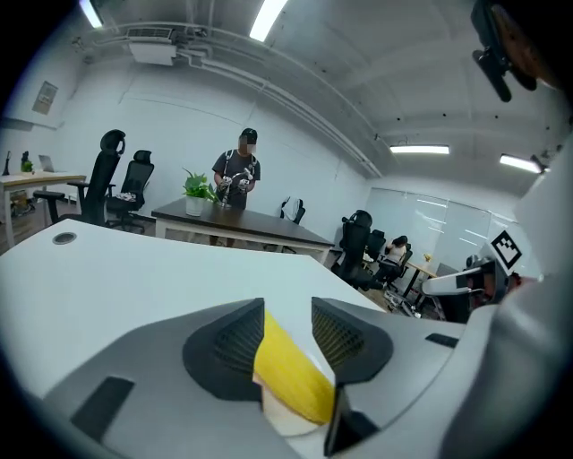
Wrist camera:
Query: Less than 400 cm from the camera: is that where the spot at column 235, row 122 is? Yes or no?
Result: yes
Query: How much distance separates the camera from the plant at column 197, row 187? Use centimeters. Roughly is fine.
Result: 58
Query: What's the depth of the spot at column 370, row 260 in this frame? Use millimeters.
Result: 2585
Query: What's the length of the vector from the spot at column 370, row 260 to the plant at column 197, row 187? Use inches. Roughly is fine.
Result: 122
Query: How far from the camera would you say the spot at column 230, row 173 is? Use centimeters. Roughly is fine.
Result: 134
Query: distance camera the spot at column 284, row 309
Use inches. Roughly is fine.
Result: 10
